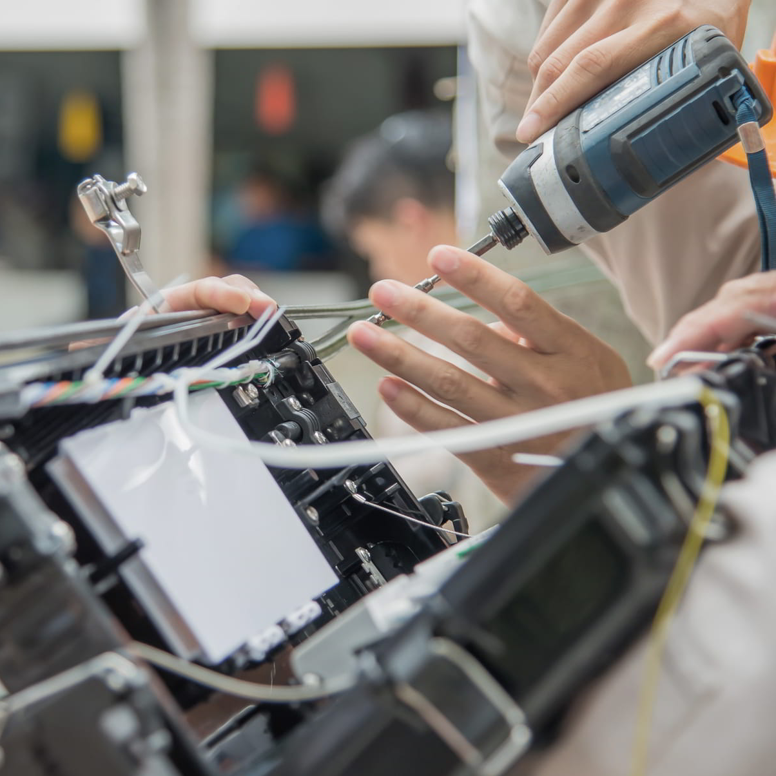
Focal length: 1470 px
To fit around the blue and silver power drill at pixel (624, 145), the fingers should spread 0.049 meters.
In this image, the depth of the blue and silver power drill at pixel (624, 145) is roughly 0.619 meters.
The actual length of the blue and silver power drill at pixel (624, 145) is close to 0.191 meters.
